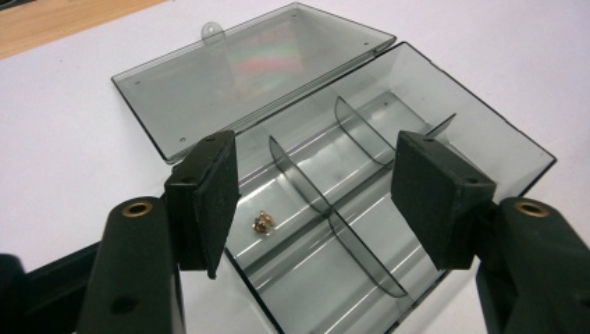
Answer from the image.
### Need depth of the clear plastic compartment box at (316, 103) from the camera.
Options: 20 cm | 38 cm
20 cm

